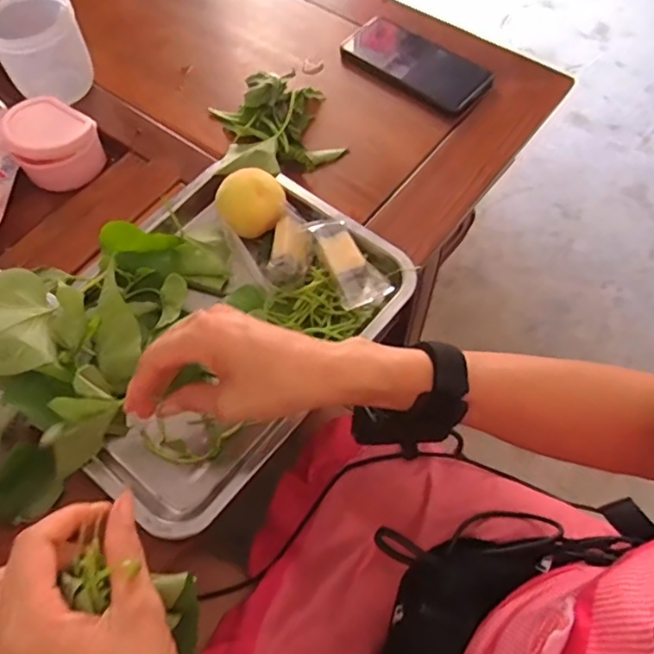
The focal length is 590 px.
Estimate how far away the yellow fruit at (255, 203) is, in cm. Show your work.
Edge pixels: (225, 177), (275, 226)
Actual size ≈ 6.4 cm
Size in the image = √((275 − 225)² + (226 − 177)²) = 70 px
Distance = focal length × actual size / size in the image = 590 × 6.4 / 70 = 53.9 cm
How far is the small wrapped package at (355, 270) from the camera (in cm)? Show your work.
Edge pixels: (330, 220), (372, 305)
Actual size ≈ 8.4 cm
Size in the image = √((372 − 330)² + (305 − 220)²) = 95 px
Distance = focal length × actual size / size in the image = 590 × 8.4 / 95 = 52.2 cm
